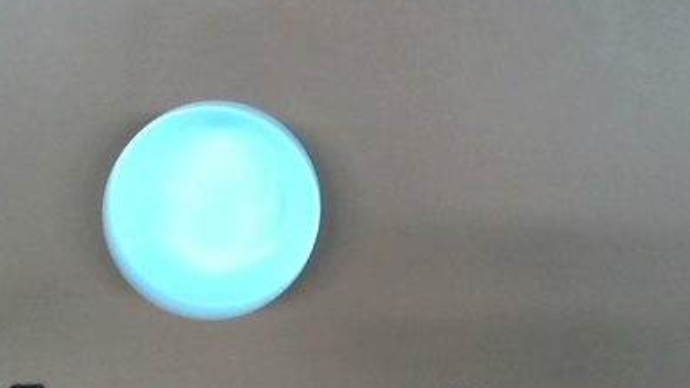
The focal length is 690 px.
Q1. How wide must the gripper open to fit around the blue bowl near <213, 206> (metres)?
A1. About 0.124 metres.

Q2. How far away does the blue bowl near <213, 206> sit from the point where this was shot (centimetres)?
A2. About 41.5 centimetres.

